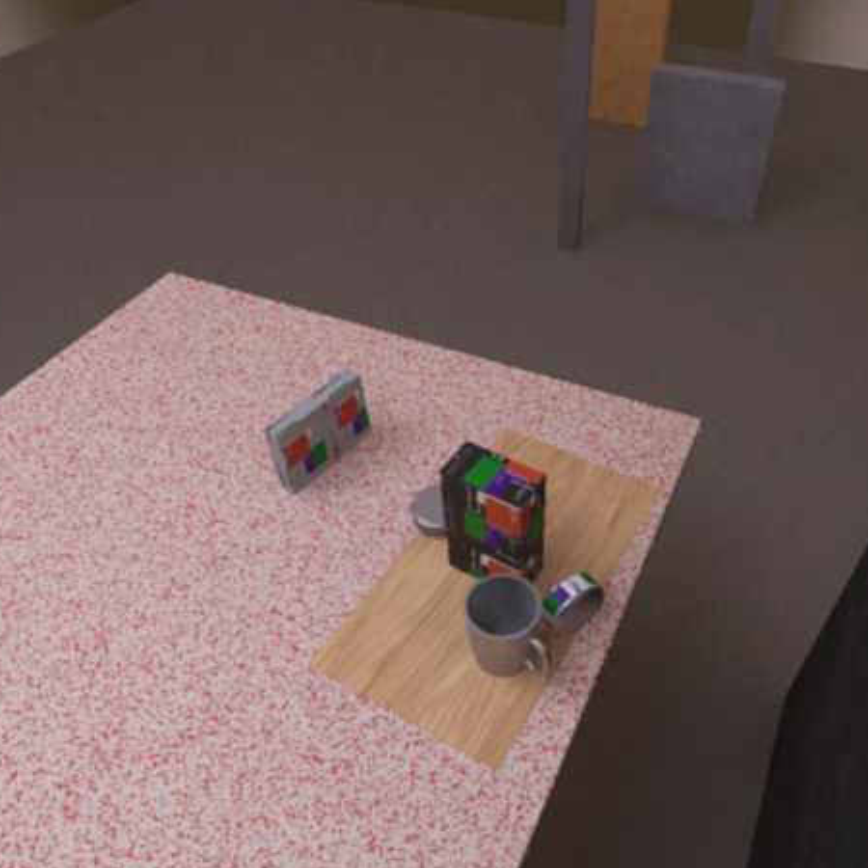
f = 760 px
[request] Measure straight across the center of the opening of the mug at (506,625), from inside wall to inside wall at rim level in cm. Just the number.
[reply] 8.4
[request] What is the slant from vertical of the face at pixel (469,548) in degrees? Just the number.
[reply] 0
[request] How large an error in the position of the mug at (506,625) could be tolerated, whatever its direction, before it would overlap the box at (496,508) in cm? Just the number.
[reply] 3.3
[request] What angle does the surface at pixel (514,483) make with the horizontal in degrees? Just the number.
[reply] 0
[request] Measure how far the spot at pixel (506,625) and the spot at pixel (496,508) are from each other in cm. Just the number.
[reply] 17.8
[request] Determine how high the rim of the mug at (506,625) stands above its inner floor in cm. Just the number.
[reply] 10.1
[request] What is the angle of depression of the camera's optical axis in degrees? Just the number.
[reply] 43
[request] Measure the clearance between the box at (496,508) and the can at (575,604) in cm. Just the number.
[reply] 4.9
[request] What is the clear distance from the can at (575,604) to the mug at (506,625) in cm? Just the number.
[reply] 1.0
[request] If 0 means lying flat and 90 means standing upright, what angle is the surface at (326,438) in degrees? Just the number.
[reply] 90
